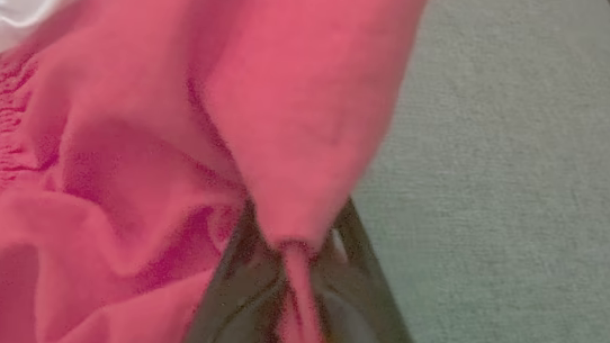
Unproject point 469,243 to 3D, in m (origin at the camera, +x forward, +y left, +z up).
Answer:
(0.211, -0.062, -0.027)

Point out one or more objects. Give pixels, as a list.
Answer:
- garment [111,184]

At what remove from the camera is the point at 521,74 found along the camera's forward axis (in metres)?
0.26

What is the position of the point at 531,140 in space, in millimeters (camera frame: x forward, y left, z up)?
(244, -99, 14)

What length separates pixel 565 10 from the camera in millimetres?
305

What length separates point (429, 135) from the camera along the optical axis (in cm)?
23.1

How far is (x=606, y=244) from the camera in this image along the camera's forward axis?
228 millimetres

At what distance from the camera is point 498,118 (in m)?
0.24

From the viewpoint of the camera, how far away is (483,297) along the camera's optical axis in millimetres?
202

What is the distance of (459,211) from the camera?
0.710 feet

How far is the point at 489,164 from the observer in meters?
0.23
